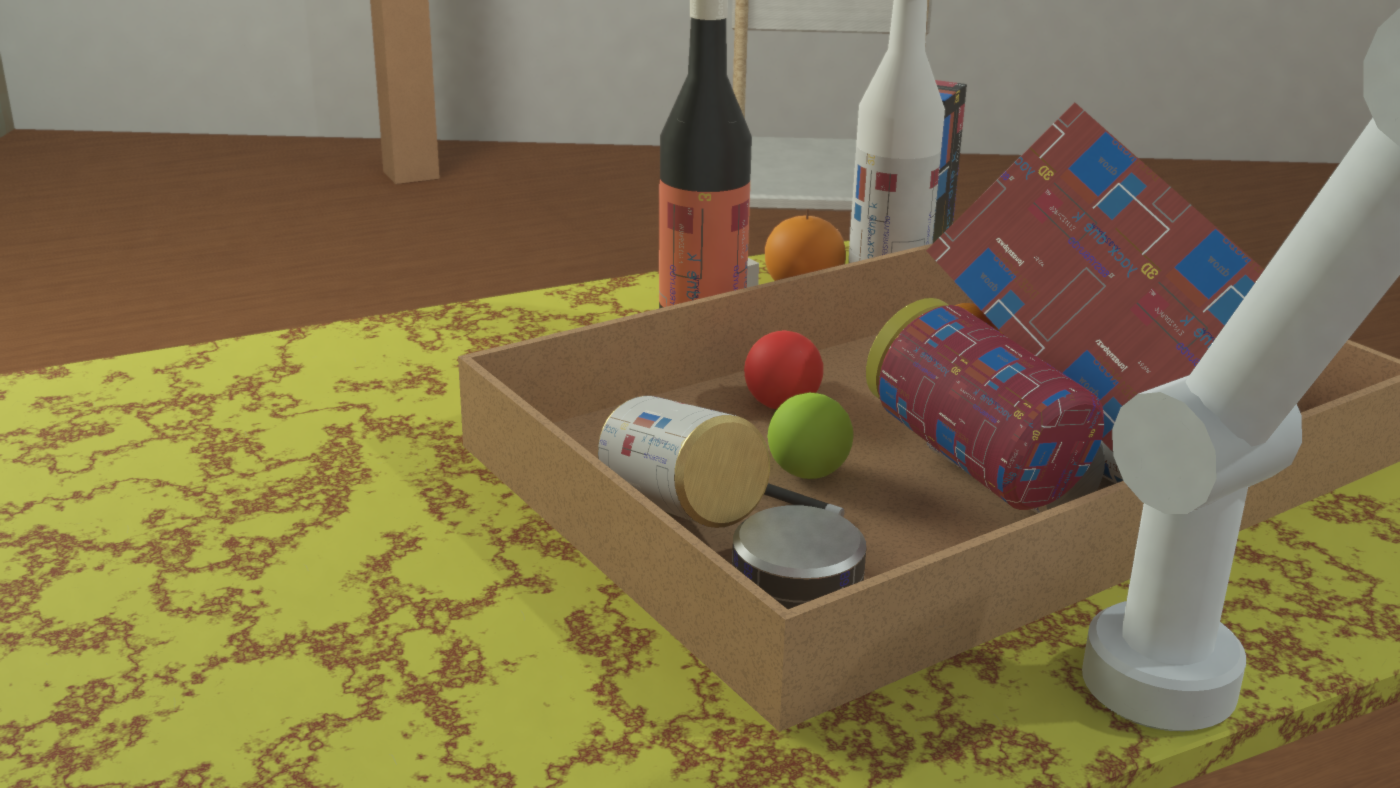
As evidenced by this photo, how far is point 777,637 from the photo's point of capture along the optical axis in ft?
2.593

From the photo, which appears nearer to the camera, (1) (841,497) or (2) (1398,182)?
(2) (1398,182)

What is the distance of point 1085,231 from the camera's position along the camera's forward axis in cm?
101.0

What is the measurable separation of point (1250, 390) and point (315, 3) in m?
4.324

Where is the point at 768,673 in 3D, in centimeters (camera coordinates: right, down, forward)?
(3.8, 15.5, 80.7)

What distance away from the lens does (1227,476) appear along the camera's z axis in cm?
74.5

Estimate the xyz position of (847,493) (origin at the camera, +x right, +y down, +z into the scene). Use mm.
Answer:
(106, 72, 1048)

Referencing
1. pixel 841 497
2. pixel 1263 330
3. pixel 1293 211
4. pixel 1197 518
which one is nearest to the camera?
pixel 1263 330

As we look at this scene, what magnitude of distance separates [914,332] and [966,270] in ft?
0.337

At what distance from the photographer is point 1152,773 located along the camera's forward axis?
80.1 centimetres

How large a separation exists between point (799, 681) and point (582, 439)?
0.364 m

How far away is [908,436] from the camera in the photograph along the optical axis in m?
1.130

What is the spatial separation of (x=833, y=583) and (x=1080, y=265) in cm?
29.3

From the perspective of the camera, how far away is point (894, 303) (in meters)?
1.306

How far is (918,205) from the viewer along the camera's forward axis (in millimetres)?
1305

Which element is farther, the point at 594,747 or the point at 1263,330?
the point at 594,747

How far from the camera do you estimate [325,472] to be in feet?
3.502
